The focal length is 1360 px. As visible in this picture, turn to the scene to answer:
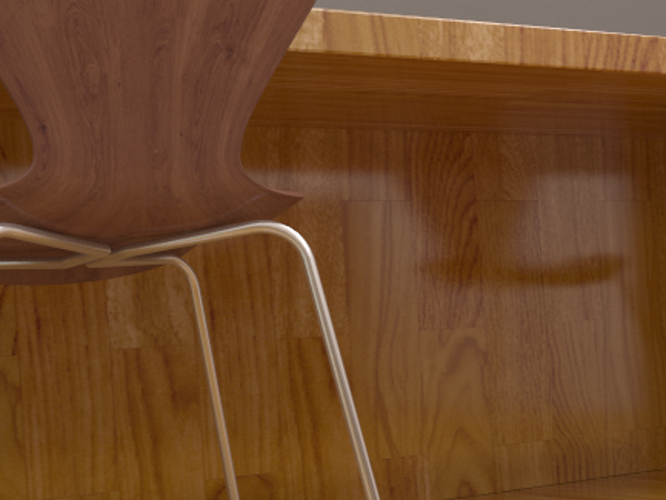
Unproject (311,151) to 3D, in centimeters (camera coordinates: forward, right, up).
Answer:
(199, -3, 14)

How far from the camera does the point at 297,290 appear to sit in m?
1.96

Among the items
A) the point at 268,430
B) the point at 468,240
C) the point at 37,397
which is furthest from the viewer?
the point at 468,240

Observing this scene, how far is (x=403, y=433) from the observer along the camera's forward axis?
2.01 meters

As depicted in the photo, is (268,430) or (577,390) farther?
(577,390)

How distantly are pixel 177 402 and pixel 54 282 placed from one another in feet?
1.39

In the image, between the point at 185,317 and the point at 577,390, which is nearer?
the point at 185,317

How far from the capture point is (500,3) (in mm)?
2219

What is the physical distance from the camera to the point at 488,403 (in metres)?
2.08

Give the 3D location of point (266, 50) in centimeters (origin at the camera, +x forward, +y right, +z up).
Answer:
(126, -6, 18)

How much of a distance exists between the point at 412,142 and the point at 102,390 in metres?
0.60

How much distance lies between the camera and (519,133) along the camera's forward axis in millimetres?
2138

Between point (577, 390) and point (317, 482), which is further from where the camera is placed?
point (577, 390)

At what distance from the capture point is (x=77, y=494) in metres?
1.79

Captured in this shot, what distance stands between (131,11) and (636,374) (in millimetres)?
1290

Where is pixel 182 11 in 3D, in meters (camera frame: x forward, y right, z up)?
(1.21, -0.13, 0.20)

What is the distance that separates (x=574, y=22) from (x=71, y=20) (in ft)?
4.23

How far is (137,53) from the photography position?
120cm

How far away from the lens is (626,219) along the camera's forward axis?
2238mm

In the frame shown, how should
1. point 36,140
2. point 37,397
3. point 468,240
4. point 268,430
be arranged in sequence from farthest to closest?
point 468,240, point 268,430, point 37,397, point 36,140

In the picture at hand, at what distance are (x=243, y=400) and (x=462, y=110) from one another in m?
0.50

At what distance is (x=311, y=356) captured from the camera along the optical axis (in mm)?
1958

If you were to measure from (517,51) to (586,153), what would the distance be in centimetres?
63
